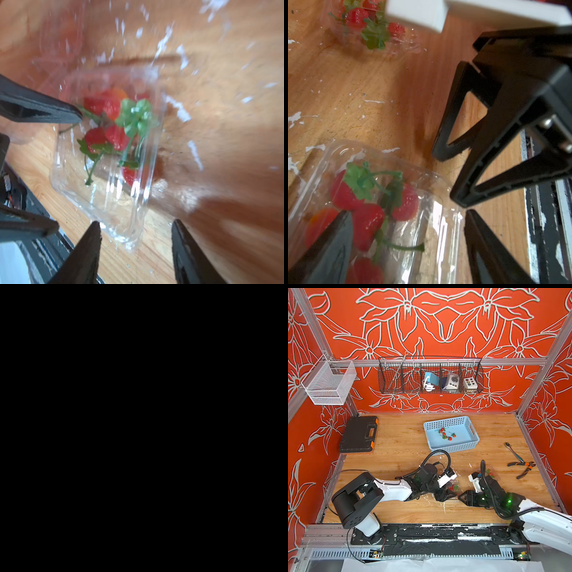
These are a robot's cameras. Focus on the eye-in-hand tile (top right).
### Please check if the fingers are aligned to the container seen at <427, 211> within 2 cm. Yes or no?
no

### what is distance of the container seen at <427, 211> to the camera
15.3 cm

